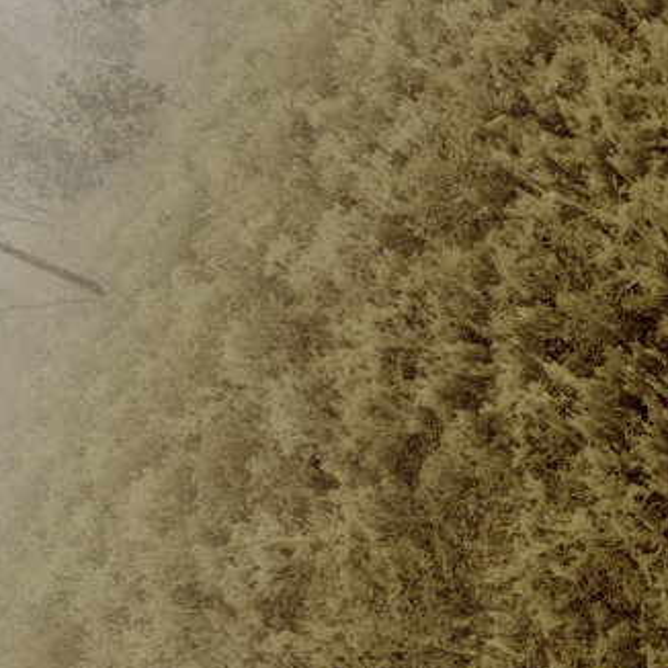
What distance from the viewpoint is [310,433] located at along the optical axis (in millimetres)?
5125

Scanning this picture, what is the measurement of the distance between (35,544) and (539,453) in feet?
24.6

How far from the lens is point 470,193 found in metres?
4.63

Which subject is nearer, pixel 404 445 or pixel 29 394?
pixel 404 445

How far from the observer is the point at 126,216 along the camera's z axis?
42.9ft

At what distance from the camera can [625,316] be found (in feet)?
11.7

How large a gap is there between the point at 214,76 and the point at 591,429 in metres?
9.75

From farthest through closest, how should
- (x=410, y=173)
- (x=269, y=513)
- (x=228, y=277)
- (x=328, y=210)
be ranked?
(x=228, y=277) → (x=328, y=210) → (x=269, y=513) → (x=410, y=173)

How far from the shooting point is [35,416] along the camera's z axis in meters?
11.9

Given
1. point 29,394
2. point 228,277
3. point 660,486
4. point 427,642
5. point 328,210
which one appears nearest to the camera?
point 660,486

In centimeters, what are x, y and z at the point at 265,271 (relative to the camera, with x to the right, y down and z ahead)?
(-64, -65, 657)

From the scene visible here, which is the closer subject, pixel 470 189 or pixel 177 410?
pixel 470 189

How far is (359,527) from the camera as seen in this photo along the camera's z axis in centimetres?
396

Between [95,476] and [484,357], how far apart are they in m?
5.46

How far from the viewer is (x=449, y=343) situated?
4.27 metres

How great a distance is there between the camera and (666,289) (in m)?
3.15

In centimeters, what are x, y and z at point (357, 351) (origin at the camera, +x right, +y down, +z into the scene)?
(20, 10, 490)

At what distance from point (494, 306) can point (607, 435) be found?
43.5 inches

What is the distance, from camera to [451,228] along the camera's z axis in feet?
16.8

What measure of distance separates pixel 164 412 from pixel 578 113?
5275 mm

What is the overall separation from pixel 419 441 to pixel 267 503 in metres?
1.28

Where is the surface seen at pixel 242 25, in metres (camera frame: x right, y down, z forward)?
(-1.61, -5.54, 11.31)

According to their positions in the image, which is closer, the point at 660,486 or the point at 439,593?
the point at 660,486
